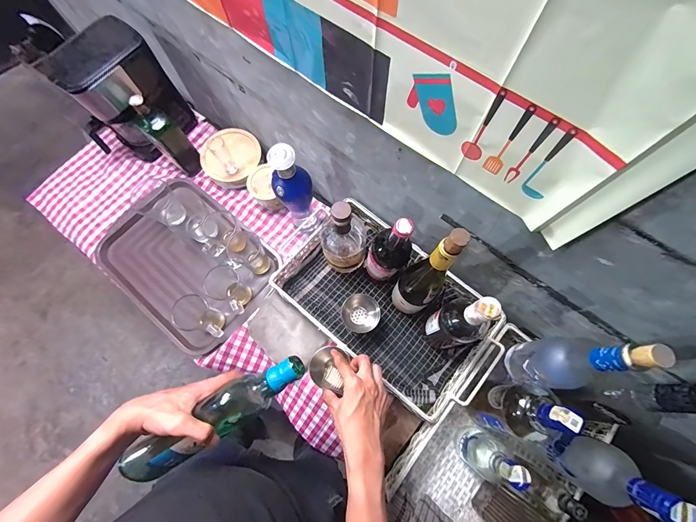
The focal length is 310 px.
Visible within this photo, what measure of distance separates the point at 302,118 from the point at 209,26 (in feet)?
0.723

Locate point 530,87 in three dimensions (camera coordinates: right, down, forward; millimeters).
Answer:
(159, -152, 274)

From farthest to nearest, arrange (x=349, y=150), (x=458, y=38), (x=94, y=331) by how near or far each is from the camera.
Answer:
1. (x=94, y=331)
2. (x=349, y=150)
3. (x=458, y=38)

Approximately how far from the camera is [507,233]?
0.449 meters

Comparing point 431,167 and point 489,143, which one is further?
point 431,167

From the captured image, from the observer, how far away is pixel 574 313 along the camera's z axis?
0.481 metres

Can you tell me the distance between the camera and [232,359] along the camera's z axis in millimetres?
694

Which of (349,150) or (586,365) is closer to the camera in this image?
(586,365)

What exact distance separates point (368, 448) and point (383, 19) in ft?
1.686

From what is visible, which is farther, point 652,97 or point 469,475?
point 469,475

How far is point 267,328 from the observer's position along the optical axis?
67.1 centimetres

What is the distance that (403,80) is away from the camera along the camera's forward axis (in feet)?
1.191

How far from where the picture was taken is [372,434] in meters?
0.440

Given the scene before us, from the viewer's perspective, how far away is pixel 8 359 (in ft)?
4.345

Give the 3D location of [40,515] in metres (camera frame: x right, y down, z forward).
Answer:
(-0.313, 0.259, 0.319)

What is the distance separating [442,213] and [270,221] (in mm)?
460

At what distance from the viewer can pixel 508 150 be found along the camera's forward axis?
0.338 metres

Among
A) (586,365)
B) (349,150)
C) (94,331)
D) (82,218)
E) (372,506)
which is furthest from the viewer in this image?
(94,331)

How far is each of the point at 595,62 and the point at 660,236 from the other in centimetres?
18.2

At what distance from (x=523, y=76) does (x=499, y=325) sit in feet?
1.508

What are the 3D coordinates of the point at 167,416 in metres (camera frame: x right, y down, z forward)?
(-0.223, 0.192, 0.388)

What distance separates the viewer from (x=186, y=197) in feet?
2.702

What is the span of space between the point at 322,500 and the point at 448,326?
1.197ft
